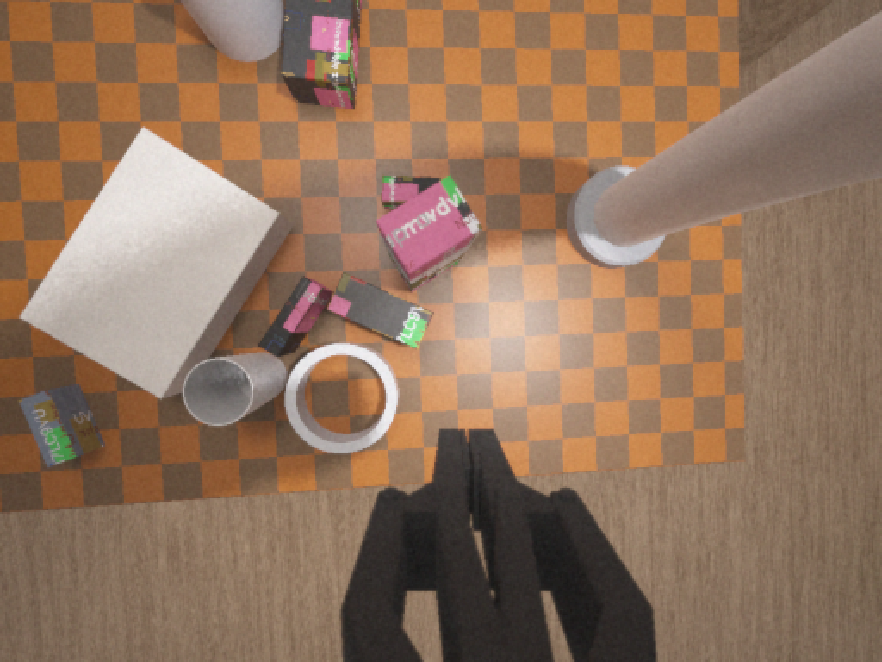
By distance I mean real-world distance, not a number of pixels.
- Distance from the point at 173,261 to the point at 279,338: 104 mm
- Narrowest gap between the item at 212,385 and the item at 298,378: 7 mm
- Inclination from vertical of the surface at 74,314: 90°
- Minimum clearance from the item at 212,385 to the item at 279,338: 10 mm
